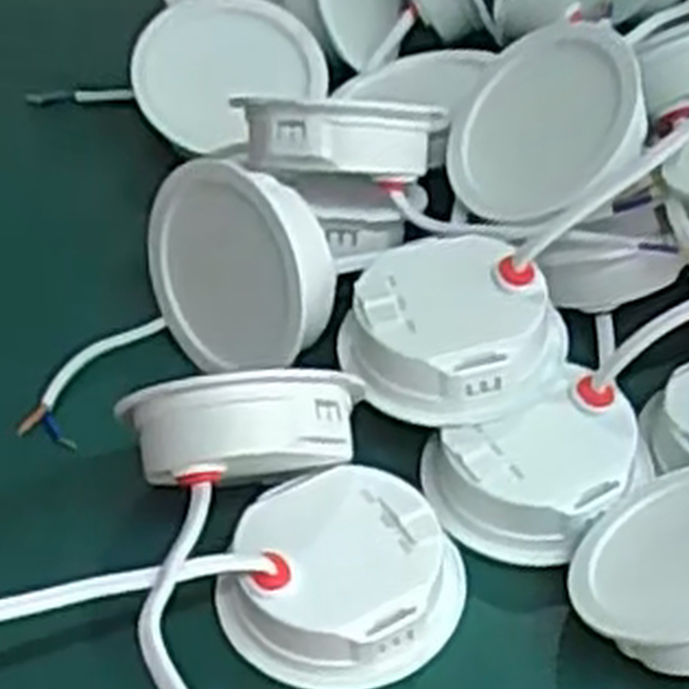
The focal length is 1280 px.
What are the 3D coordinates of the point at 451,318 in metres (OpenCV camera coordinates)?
(0.033, -0.008, 0.398)

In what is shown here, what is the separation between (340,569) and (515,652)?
0.06 meters

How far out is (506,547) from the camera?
38.3 cm

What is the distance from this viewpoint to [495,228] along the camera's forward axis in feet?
1.37

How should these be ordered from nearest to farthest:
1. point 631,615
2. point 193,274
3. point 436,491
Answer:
point 631,615 → point 436,491 → point 193,274

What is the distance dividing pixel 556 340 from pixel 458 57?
159 mm

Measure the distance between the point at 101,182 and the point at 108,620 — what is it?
7.81 inches

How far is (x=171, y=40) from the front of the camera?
53.1 cm

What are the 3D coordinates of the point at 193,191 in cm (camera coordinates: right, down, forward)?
(-4.7, -4.7, 42.4)

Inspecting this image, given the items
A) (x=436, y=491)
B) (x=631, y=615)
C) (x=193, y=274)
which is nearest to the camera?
(x=631, y=615)

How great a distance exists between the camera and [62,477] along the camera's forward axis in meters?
0.42

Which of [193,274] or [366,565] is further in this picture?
[193,274]

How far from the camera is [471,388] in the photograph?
0.39 m

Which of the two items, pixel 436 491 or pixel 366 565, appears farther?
pixel 436 491

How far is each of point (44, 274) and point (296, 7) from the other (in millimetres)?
143

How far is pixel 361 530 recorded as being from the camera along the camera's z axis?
36.8 centimetres

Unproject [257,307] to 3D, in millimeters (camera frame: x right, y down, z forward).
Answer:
(-29, -12, 441)

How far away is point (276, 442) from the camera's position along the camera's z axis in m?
0.36

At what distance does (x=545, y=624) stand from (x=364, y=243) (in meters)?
0.14

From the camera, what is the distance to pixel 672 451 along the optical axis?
38.5cm

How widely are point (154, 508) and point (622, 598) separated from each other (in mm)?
152

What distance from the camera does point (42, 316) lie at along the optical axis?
50.5 cm

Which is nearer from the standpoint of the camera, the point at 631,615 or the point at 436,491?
the point at 631,615
